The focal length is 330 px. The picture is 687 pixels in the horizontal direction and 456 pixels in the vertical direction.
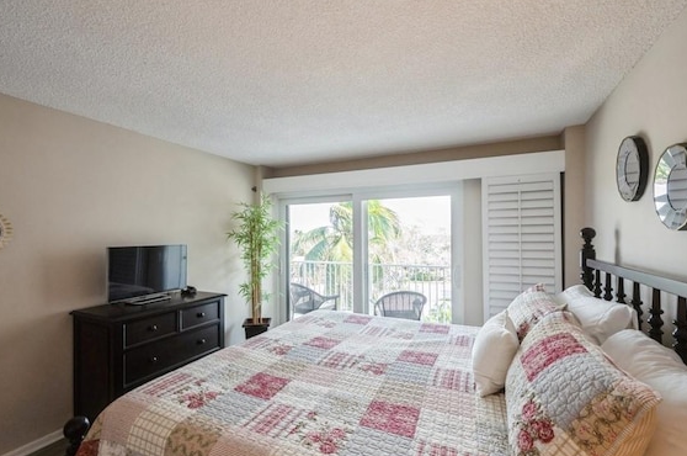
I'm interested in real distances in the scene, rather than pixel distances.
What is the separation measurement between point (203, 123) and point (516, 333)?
2677mm

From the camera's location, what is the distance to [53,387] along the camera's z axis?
227 cm

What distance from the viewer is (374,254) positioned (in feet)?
13.8

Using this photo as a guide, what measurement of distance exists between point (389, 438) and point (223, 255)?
3.16 m

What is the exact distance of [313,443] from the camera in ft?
3.69

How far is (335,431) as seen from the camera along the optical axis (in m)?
1.19

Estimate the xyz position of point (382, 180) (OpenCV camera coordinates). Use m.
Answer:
(0.42, -0.52, 3.70)

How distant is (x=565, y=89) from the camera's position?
220 cm

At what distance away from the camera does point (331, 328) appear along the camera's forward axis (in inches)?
97.6

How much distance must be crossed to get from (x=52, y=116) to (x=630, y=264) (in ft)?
12.9

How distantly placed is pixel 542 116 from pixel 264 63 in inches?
86.4

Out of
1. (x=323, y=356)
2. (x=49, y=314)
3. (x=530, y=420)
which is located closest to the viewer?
(x=530, y=420)

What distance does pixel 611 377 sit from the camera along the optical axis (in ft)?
3.01

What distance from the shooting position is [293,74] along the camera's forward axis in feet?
6.24

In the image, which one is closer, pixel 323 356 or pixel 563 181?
pixel 323 356

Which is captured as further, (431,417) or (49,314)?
(49,314)

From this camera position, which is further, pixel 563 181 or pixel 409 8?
pixel 563 181

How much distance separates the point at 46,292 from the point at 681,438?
334cm

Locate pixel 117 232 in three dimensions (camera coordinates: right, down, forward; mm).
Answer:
(-1975, 41, 2745)

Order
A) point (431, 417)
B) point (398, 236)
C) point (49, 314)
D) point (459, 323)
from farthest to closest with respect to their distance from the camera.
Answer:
1. point (398, 236)
2. point (459, 323)
3. point (49, 314)
4. point (431, 417)

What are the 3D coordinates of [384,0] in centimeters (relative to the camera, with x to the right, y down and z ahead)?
(16, -89, 133)

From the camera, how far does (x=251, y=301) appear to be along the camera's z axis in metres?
4.07

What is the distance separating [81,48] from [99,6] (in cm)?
42
